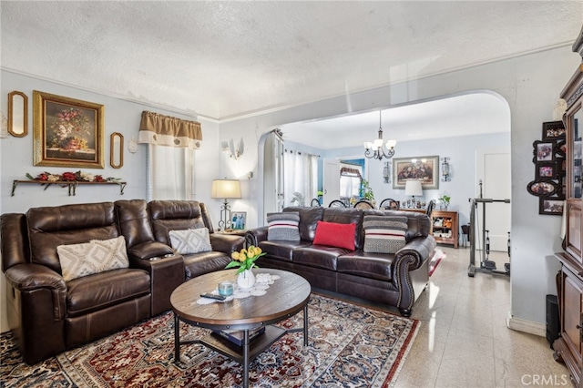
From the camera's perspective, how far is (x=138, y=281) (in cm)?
254

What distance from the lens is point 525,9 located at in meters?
2.30

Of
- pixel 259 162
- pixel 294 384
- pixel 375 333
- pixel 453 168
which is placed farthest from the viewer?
pixel 453 168

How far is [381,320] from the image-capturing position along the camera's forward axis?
266 cm

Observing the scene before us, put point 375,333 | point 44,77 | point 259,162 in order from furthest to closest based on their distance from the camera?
point 259,162
point 44,77
point 375,333

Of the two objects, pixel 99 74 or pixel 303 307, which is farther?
pixel 99 74

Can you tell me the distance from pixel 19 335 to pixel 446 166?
7107 millimetres

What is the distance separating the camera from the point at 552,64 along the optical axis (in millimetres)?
2402

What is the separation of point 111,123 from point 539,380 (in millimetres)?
4749

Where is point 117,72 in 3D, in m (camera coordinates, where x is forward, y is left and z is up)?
(3.47, 2.15, 1.50)

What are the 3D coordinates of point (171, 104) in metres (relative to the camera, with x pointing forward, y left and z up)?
(4.19, 1.79, 1.34)

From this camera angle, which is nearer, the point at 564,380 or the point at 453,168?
the point at 564,380

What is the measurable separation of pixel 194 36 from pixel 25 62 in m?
1.75

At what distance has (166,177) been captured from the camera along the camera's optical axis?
411 cm

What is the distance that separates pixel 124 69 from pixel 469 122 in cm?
603

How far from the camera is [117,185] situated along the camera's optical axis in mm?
3611

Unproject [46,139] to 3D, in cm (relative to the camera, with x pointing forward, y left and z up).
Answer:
(298, 261, 58)

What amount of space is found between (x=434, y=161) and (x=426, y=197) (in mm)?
841

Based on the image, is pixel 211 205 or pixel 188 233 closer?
pixel 188 233

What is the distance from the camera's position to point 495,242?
5699 millimetres

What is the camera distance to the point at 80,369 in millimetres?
1934

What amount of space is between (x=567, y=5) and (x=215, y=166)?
14.8ft

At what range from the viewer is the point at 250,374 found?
1.88 meters
